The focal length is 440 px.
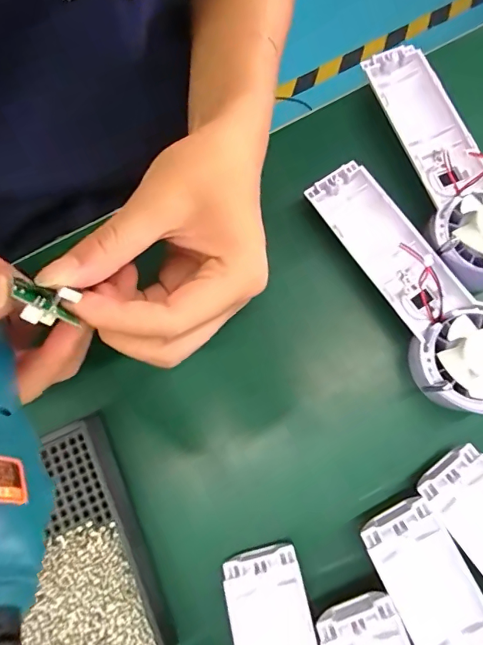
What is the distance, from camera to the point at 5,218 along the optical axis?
339 millimetres

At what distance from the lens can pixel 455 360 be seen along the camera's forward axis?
0.784 feet

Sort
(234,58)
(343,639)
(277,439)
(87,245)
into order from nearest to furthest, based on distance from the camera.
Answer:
(87,245), (343,639), (234,58), (277,439)

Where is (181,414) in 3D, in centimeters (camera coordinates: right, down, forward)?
(-4.0, 6.3, 31.8)

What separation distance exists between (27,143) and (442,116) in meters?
0.296

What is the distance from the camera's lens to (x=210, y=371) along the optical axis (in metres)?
0.328

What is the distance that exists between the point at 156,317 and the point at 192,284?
0.021 m

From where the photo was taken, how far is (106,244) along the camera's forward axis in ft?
0.634

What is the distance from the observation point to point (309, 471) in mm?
291

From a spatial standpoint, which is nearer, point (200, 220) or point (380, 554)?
point (200, 220)

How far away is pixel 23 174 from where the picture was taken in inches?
13.25

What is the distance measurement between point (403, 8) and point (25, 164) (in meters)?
1.421

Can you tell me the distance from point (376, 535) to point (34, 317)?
0.201 m

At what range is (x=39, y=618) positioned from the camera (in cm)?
25.8

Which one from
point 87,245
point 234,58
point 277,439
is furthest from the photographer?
point 277,439

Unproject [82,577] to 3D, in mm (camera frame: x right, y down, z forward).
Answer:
(-87, 140, 265)

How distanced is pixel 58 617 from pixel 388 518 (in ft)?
0.608

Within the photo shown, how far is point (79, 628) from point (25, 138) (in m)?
0.315

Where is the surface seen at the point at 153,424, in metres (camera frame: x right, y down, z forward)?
(-0.058, 0.068, 0.315)

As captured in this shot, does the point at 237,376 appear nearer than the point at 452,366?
No

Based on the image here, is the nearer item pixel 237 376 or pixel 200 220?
pixel 200 220

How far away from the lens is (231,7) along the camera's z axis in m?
0.268

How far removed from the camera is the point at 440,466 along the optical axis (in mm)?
251
